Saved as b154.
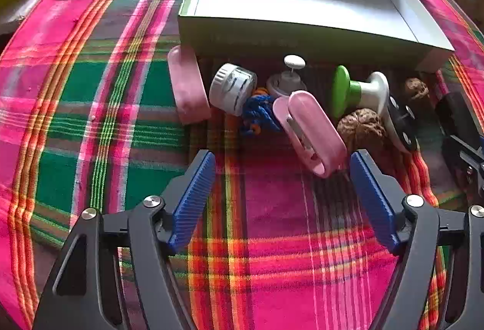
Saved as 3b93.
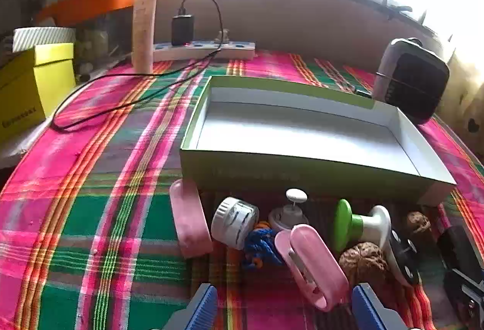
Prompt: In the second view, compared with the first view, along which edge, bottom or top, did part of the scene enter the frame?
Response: Top

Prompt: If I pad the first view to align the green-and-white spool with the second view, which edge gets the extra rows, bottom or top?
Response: Top

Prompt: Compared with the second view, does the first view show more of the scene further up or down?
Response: Down

